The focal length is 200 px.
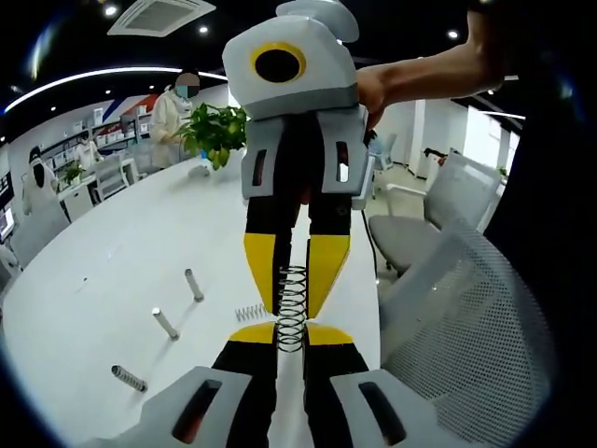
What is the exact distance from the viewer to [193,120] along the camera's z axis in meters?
0.625

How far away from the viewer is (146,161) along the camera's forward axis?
166.9cm

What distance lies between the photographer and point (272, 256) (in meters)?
0.106

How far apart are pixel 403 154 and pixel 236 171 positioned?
533.8cm

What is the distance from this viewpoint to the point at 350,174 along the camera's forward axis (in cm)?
10.1

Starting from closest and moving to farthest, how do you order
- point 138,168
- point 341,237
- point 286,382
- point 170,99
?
1. point 341,237
2. point 286,382
3. point 170,99
4. point 138,168

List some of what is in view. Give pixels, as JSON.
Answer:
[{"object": "spring", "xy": [292, 307]}]

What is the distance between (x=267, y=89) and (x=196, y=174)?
0.886 m

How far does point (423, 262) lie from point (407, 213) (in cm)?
251.1

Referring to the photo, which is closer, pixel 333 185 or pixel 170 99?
pixel 333 185

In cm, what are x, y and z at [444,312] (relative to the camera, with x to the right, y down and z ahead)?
(20.1, 10.7, 18.8)

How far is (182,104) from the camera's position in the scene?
1148mm

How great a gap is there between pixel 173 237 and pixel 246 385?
17.76 inches

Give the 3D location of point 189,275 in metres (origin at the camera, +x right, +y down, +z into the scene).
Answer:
(-0.141, 0.060, 0.239)

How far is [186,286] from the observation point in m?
0.288

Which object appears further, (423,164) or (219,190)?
(423,164)

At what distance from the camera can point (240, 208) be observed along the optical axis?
53.6cm

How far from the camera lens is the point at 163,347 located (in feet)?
0.617
